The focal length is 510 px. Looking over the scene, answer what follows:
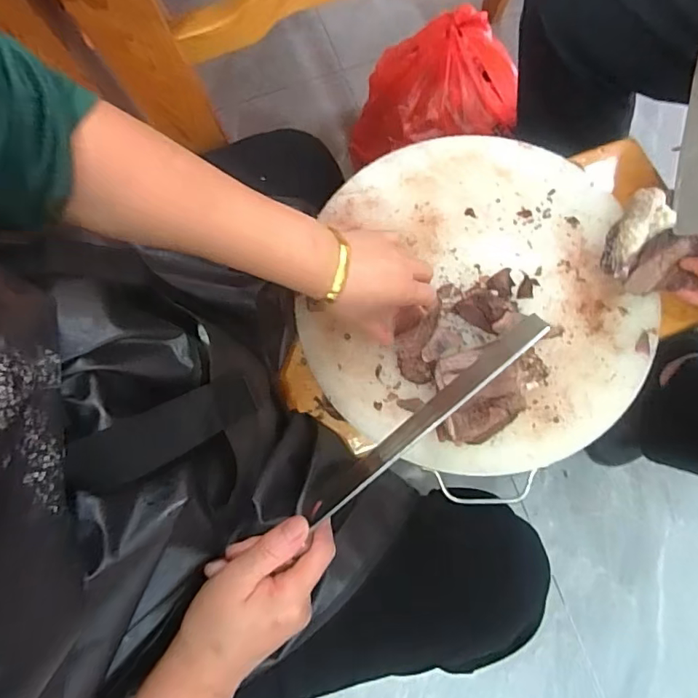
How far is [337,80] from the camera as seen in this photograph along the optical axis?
119.0 centimetres

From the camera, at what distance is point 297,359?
0.545m

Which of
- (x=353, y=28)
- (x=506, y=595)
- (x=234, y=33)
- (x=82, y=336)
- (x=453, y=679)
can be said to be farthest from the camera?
(x=353, y=28)

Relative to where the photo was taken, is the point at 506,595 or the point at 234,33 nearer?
the point at 506,595

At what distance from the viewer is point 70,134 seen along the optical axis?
0.287 m

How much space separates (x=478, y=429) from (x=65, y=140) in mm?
353

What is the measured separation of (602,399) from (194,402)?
1.176ft

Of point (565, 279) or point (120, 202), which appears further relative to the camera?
point (565, 279)

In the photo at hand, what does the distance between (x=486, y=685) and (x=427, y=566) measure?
1.452 feet

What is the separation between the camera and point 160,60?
516 mm

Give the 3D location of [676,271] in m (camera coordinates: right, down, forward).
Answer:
(0.305, -0.072, 0.441)

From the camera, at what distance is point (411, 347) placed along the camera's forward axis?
1.614 feet

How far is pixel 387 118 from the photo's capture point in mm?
924

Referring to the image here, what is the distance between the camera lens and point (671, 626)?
2.606ft

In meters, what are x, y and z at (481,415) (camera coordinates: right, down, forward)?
(0.116, 0.056, 0.434)

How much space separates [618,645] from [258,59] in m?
1.393

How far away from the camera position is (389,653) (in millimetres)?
448

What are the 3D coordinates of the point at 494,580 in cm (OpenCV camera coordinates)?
(13.9, 21.5, 48.1)

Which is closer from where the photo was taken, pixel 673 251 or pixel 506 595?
pixel 673 251

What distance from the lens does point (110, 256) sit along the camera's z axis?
0.355m

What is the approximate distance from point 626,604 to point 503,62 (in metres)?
0.947

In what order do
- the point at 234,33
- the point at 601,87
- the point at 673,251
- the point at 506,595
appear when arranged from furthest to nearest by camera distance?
the point at 601,87 > the point at 234,33 > the point at 506,595 > the point at 673,251

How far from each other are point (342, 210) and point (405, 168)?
8.7 centimetres
